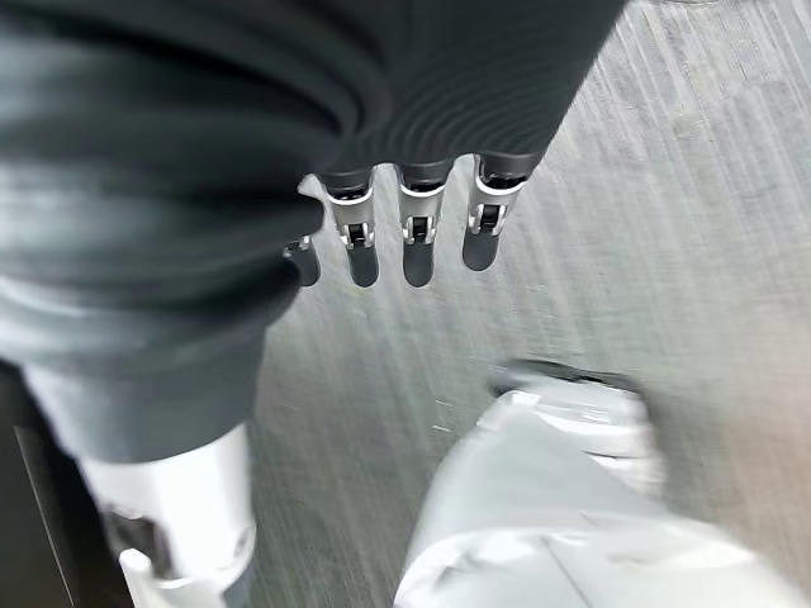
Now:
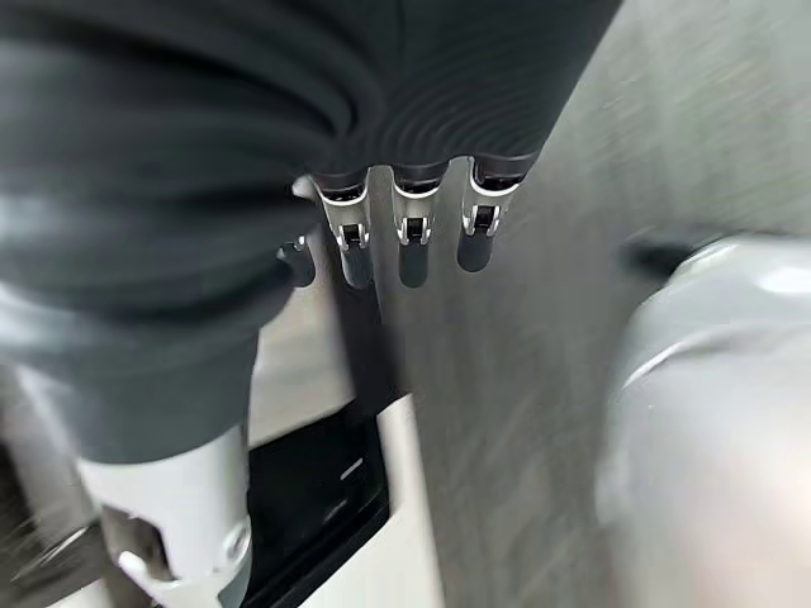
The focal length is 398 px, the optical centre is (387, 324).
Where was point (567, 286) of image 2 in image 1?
[343, 450]
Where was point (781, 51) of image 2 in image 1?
[439, 259]
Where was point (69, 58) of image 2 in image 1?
on the gripper
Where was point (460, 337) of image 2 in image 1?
[265, 513]
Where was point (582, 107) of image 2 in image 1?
[317, 302]
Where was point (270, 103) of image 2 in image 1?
on the gripper
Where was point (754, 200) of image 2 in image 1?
[451, 366]
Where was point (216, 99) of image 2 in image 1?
on the gripper
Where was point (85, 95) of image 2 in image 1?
on the gripper
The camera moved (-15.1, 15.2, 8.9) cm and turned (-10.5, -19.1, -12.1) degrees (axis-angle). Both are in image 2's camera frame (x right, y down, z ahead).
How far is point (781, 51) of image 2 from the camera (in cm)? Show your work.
Same point in image 1: (439, 259)
Lens distortion: too large to triangulate
Depth by eye ~ 45.9 cm
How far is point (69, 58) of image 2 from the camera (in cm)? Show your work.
Same point in image 1: it moves with the camera, so can't triangulate
Depth by eye ~ 3.9 cm
